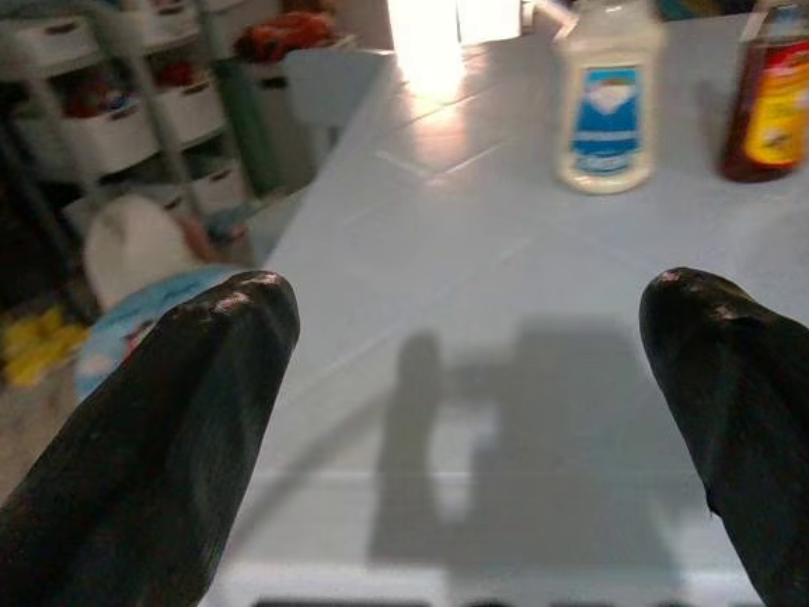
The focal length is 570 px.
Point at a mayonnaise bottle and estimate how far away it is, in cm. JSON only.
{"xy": [612, 46], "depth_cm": 31.3}
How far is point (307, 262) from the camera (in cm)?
34.0
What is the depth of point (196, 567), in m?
0.068
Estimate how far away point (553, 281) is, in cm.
29.4
